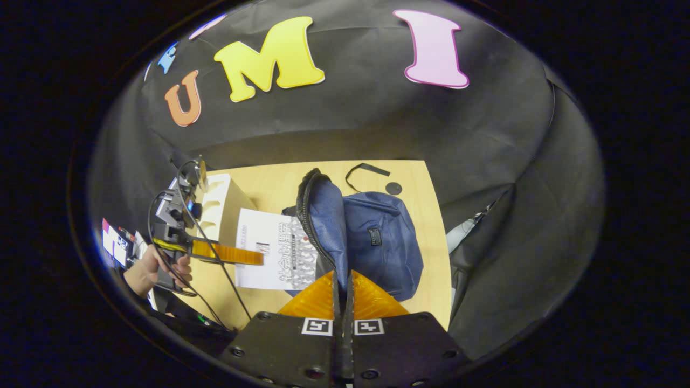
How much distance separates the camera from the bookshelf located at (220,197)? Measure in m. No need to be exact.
0.40 m.

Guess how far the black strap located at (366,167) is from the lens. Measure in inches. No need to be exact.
25 in.

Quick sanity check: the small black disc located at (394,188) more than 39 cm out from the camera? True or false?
True.

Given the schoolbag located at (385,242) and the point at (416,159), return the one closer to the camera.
The schoolbag located at (385,242).

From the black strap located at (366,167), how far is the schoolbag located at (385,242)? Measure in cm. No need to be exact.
34 cm.

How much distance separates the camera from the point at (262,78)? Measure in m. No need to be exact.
0.36 m.

